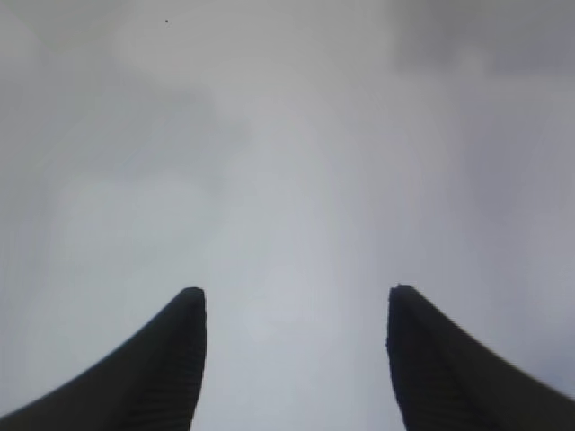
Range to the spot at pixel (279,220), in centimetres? about 31.7 centimetres
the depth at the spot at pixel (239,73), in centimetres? about 31.1 centimetres
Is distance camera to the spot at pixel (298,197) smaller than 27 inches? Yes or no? yes
